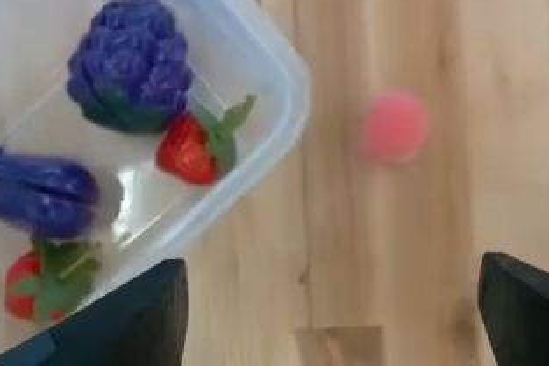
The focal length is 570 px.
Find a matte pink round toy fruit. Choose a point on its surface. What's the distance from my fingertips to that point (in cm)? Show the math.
Where the fingertips would meet: pixel (331, 282), depth ≈ 11.0 cm
Matte pink round toy fruit: pixel (397, 132), depth ≈ 24.3 cm
Forward = object depth - fingertip depth = 24.3 - 11.0 = 13.3 cm
Right of the fingertips ≈ 4.0 cm
Down from the fingertips ≈ -4.1 cm
Distance = √(forward² + right² + down²) = √(13.3² + 4.0² + (-4.1)²) = 14.5 cm
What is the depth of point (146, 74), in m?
0.219
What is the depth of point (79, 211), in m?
0.234
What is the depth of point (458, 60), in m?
0.265
